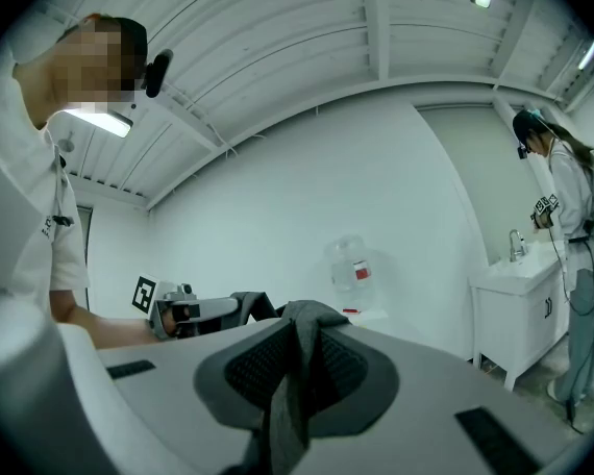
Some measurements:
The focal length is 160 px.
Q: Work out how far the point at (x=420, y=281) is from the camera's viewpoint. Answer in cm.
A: The camera is 94.2 cm from the point at (x=420, y=281).
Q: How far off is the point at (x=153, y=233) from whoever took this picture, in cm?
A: Roughly 226.9 cm.
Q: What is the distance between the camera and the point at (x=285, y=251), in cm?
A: Somewhere near 133.6 cm.
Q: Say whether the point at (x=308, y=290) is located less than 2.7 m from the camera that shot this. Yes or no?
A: Yes
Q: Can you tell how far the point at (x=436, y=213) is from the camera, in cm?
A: Depth: 95.6 cm.
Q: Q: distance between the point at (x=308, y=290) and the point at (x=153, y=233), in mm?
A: Looks like 2943 mm.
